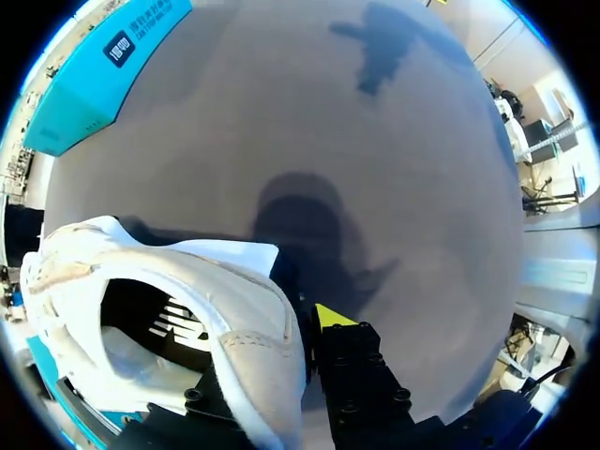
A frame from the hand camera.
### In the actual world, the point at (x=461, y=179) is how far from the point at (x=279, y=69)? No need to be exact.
23 cm

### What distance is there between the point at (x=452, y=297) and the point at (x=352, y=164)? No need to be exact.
17 cm

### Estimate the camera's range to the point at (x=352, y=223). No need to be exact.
16 cm

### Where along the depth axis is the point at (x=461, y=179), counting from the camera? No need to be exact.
16 cm

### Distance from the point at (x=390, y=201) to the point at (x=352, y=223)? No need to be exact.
4 cm

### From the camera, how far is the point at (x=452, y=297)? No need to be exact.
15 cm

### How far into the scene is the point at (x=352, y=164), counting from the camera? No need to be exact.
16 cm

